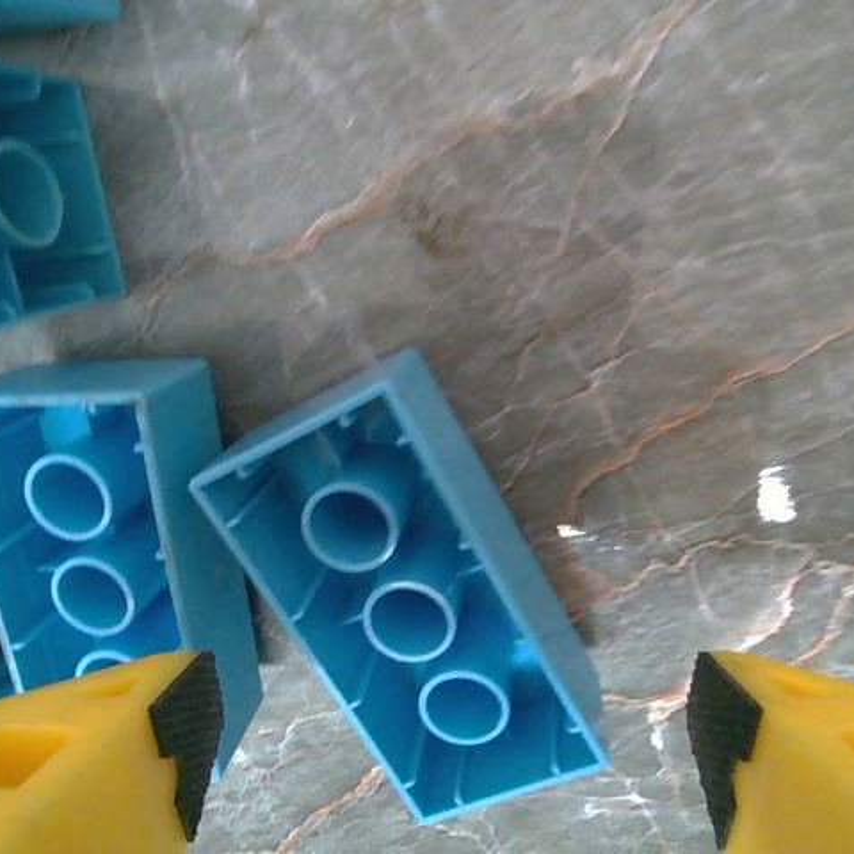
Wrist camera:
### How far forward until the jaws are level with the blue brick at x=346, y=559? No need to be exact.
1 cm.

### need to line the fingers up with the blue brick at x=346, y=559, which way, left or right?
Left.

